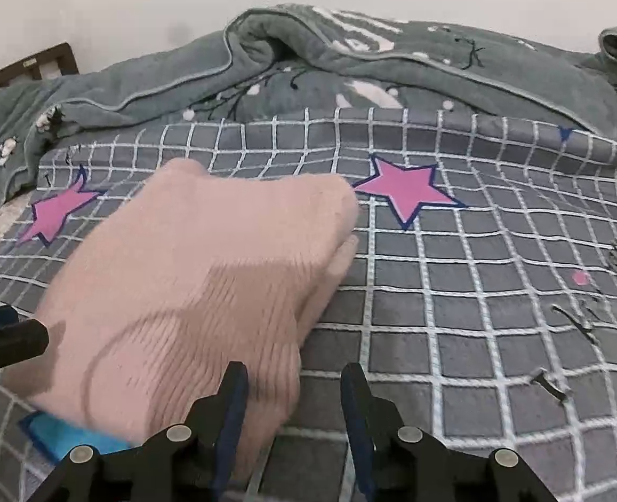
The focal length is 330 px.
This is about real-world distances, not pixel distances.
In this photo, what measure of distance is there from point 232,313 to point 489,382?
0.490ft

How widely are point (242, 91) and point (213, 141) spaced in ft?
0.286

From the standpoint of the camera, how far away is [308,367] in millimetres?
182

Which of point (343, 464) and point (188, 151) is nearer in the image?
point (343, 464)

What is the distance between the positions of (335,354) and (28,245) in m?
0.422

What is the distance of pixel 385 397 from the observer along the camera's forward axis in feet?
0.526

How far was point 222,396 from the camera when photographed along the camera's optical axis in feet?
0.294

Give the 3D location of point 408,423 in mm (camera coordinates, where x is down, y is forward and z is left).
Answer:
(86, 146, -52)

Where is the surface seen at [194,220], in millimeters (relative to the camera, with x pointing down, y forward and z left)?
(-24, 230, 83)

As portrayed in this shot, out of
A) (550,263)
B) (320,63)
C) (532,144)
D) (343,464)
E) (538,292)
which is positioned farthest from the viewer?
(320,63)

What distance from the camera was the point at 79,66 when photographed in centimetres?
83.5

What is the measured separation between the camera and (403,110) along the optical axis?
0.371 metres

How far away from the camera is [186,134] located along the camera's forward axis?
0.428m

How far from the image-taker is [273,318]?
147 mm

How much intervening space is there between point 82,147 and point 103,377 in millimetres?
471

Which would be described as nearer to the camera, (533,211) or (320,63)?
(533,211)

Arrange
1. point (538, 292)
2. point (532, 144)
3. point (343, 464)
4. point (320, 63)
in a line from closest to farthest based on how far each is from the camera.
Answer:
point (343, 464)
point (538, 292)
point (532, 144)
point (320, 63)

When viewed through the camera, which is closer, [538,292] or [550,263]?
[538,292]

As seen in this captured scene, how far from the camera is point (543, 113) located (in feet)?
1.063

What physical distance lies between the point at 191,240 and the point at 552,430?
25.0 cm

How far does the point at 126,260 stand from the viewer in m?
0.190

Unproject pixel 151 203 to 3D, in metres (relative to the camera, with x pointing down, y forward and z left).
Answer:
(-0.043, 0.255, 0.132)

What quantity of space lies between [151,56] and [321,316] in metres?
0.659
